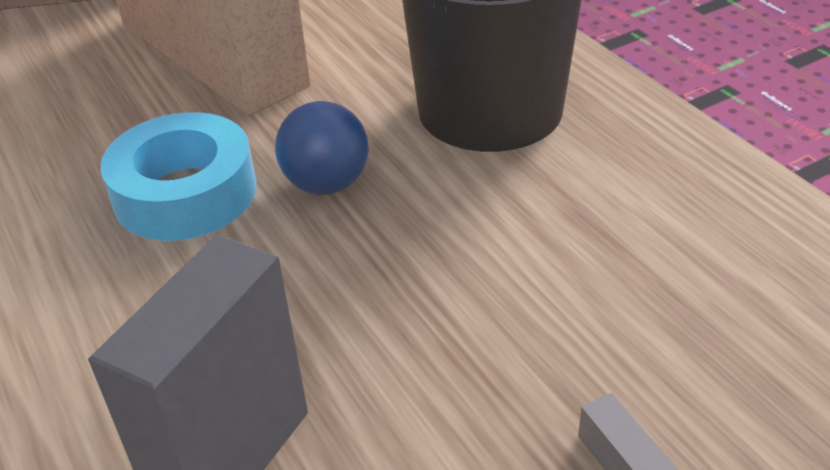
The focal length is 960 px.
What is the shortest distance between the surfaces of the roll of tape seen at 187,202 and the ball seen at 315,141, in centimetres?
roughly 1.0 centimeters

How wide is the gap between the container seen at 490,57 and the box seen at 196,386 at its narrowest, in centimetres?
roughly 13.5 centimeters

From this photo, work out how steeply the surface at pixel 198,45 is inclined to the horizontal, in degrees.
roughly 90 deg

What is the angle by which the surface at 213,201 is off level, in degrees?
roughly 90 deg

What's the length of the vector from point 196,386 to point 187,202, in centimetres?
roughly 12.6 centimeters

